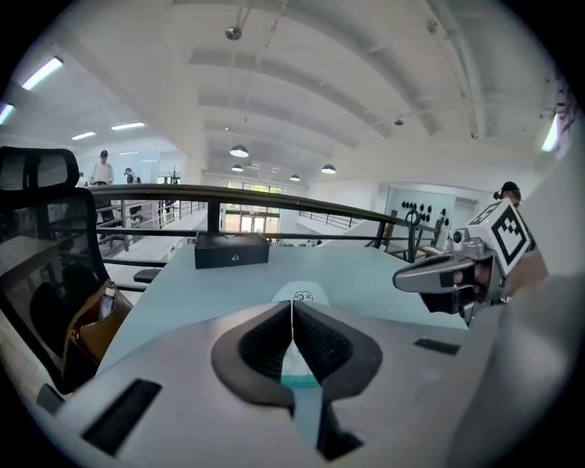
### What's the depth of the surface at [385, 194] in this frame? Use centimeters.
501.5 cm.

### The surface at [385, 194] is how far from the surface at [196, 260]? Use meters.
6.491 m.

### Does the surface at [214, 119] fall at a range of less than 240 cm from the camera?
No.

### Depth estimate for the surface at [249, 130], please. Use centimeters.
410.1 cm.

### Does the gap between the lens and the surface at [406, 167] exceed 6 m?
No.

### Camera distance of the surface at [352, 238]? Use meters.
1.090 m.

